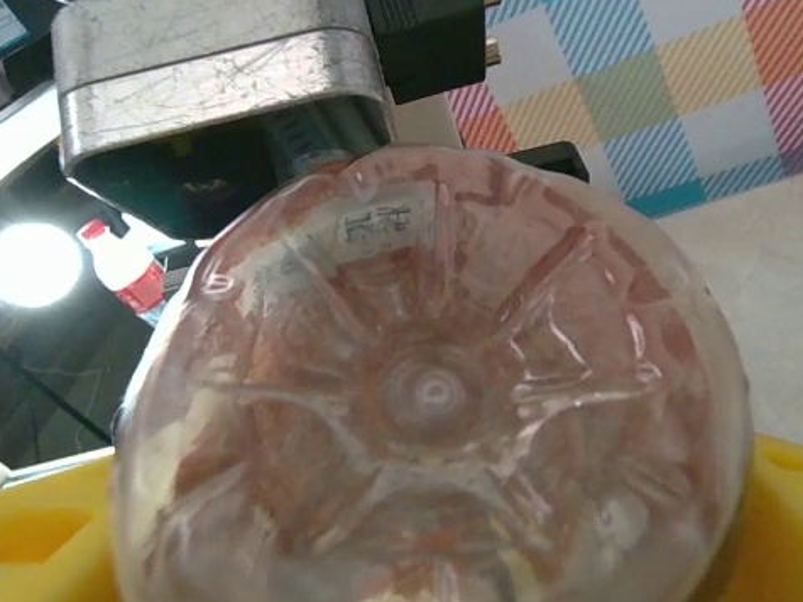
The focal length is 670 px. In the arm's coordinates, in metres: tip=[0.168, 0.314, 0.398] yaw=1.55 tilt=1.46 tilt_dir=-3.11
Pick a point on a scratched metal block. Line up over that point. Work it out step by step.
Scratched metal block: at (212, 61)
Going straight down, the gripper lands at: (459, 465)
Gap right in the picture: about -0.007 m
Gap up in the picture: about 0.023 m
Picture right, in the arm's axes = (cos(yaw), sin(yaw)) = (cos(1.55), sin(1.55)) = (0.021, 1.000)
Picture up, in the arm's axes = (-sin(yaw), cos(yaw)) = (-1.000, 0.021)
Move = gap right * picture right + gap up * picture up = -0.007 * (0.021, 1.000) + 0.023 * (-1.000, 0.021) = (-0.023, -0.007) m
New position = tip + move = (0.168, 0.314) + (-0.023, -0.007) = (0.145, 0.307) m
Distance to move = sqrt((-0.023)^2 + (-0.007)^2) = 0.024 m
Lined up before the move (within 0.02 m)? 0.024 >= 0.02, so no
